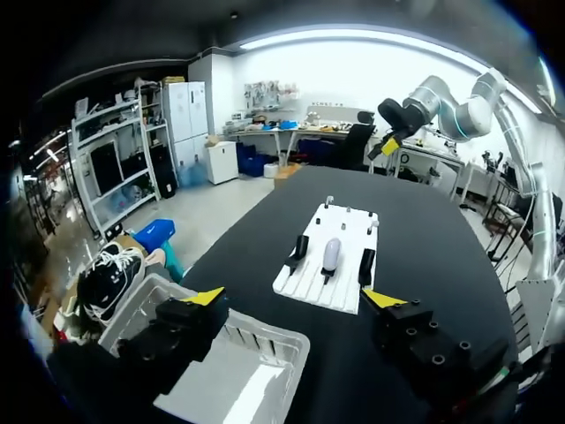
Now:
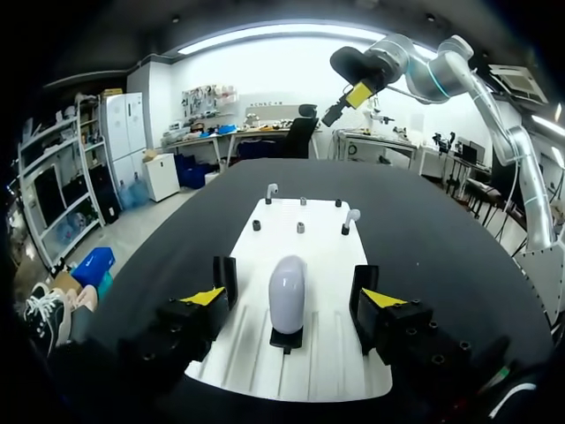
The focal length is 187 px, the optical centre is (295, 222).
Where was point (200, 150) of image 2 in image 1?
[261, 141]
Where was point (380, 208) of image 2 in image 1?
[399, 221]
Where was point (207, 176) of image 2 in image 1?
[266, 166]
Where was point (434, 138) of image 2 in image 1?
[483, 156]
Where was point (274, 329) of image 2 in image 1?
[323, 267]
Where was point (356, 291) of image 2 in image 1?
[362, 260]
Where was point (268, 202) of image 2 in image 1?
[326, 207]
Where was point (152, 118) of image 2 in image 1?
[214, 107]
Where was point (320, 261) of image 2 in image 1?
[350, 246]
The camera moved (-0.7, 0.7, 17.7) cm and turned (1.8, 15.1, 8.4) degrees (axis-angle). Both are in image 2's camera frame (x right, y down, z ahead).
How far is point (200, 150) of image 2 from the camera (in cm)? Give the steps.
In image 1: (261, 141)
Lens distortion: too large to triangulate
Depth ≈ 276.5 cm
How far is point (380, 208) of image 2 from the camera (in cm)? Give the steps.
In image 1: (399, 221)
Lens distortion: too large to triangulate
Depth ≈ 32.8 cm
